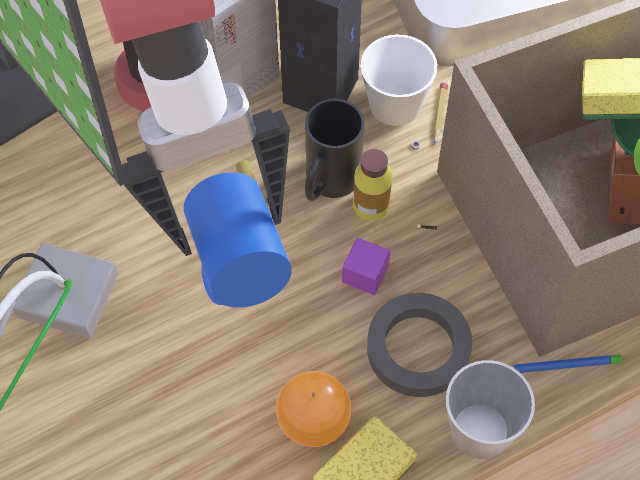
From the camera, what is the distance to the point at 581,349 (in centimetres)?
136.2

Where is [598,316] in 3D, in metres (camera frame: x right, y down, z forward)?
(0.300, 0.082, 1.323)

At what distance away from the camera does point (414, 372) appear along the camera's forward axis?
132.4 centimetres

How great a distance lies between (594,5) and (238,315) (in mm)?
589

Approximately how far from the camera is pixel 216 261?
42.01 inches

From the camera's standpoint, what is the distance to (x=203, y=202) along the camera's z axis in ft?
3.62

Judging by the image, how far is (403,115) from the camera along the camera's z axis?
1.47 m

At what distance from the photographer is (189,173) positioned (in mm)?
1470

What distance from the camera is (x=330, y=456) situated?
1305mm

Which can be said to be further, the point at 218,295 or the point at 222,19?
the point at 222,19

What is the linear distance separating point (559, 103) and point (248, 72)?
37.0 cm

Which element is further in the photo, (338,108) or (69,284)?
(338,108)

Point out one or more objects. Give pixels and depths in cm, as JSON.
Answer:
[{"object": "bottle", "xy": [372, 185], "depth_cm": 137.4}, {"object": "pencil", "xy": [440, 110], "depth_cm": 150.1}]

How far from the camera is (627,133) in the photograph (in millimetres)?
1340

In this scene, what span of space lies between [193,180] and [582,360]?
497 mm

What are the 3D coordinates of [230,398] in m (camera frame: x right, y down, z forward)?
(-0.097, 0.172, 1.336)

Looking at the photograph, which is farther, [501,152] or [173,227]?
[501,152]

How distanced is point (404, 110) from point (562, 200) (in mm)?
214
